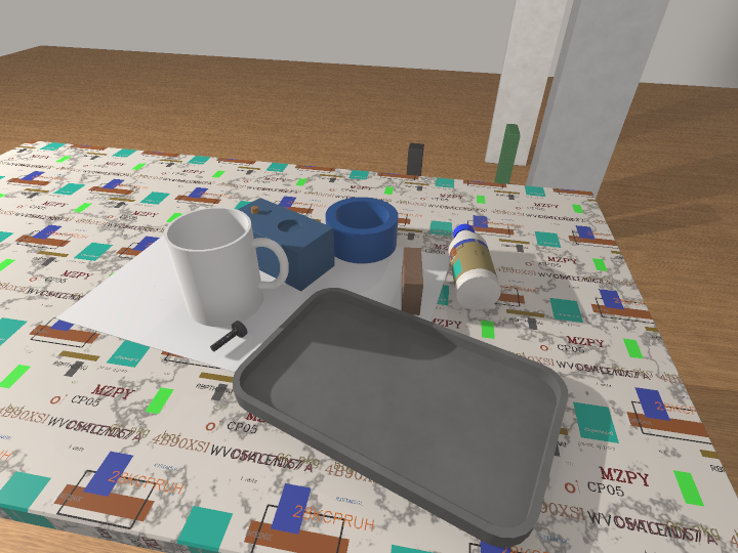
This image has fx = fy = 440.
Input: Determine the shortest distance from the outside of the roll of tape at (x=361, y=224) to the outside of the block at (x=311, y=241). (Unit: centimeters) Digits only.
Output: 1.5
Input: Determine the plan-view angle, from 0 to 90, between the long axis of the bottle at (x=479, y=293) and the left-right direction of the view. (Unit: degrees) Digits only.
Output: 88
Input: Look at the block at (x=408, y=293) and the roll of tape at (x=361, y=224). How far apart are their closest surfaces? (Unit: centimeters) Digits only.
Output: 4.5
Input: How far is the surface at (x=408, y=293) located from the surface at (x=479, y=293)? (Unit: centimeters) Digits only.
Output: 8.6
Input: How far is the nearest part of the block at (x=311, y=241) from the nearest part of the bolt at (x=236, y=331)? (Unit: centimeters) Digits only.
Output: 9.4
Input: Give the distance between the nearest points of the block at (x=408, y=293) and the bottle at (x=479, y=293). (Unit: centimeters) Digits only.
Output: 4.1
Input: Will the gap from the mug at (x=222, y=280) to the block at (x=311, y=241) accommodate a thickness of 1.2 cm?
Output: yes
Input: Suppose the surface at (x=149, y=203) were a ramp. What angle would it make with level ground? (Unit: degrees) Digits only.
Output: 0
